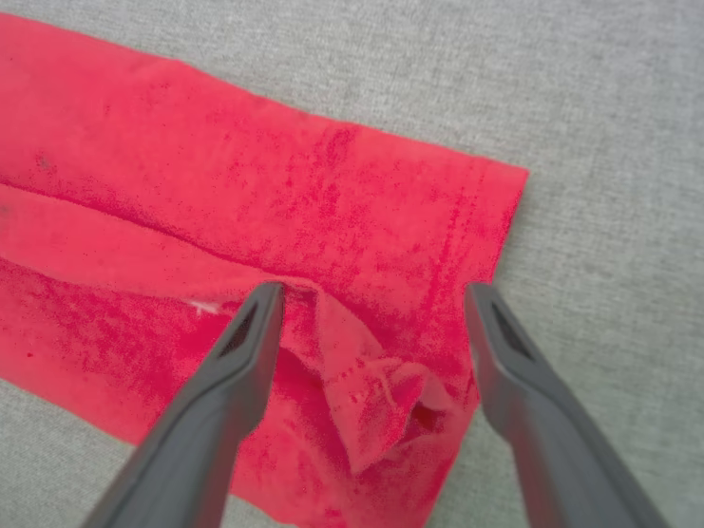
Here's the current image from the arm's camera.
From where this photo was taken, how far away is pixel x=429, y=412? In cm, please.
About 13.4 cm.
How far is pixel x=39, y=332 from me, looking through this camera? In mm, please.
About 174 mm.
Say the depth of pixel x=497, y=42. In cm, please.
About 15.5 cm.
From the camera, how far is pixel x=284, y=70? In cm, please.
About 16.9 cm.
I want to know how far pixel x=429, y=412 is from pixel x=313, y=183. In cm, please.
About 8.3 cm.
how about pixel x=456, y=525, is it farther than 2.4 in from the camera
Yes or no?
Yes.
